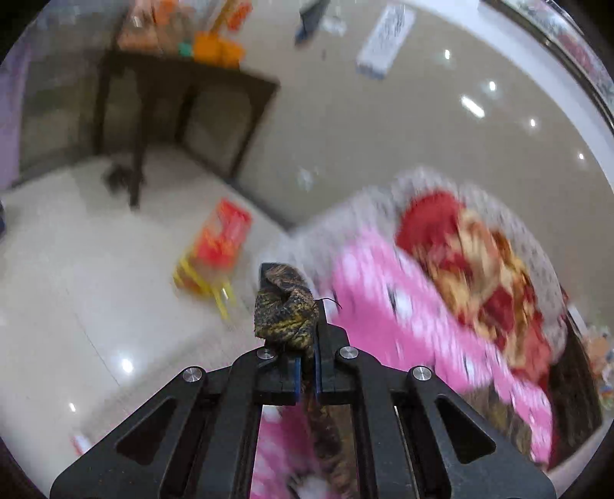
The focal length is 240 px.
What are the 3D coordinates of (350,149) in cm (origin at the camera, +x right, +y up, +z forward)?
(25.3, 55.2, 117.4)

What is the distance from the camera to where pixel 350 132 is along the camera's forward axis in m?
1.138

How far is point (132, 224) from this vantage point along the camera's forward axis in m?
1.111

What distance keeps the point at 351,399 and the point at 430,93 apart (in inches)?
51.31

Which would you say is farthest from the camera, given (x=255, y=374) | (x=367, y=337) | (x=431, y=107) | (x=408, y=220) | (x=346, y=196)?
(x=346, y=196)

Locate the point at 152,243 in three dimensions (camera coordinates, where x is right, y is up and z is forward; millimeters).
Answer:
(-835, 43, 1108)

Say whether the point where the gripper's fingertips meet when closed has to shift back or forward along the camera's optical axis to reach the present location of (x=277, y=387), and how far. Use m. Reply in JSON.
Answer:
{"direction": "back", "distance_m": 0.060}

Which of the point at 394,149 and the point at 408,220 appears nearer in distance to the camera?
the point at 408,220

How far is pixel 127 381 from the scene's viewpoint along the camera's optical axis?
0.605 meters

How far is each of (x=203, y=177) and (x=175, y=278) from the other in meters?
1.099

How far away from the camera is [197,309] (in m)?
0.993

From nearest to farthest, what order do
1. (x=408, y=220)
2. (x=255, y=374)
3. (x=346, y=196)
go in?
(x=255, y=374) < (x=408, y=220) < (x=346, y=196)

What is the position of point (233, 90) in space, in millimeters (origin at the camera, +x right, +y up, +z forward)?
(-383, 878, 1026)

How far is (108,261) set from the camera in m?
0.887

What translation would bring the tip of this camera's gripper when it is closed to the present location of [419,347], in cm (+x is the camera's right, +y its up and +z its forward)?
(15.6, -9.5, 14.2)

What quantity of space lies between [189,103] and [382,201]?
69.21 inches

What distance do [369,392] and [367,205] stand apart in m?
0.870

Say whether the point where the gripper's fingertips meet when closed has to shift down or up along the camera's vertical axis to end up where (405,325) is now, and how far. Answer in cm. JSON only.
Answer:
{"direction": "down", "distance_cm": 6.2}

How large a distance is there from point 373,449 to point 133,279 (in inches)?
47.61

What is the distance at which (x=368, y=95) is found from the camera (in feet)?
3.307

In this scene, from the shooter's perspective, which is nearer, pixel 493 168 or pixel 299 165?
pixel 493 168

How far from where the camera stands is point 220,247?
97.6 centimetres

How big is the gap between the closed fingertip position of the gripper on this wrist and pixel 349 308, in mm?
162

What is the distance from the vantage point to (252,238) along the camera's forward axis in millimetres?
1398

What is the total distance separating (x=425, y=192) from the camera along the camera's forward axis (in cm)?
77.0

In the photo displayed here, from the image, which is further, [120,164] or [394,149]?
[120,164]

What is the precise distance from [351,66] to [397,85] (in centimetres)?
27.7
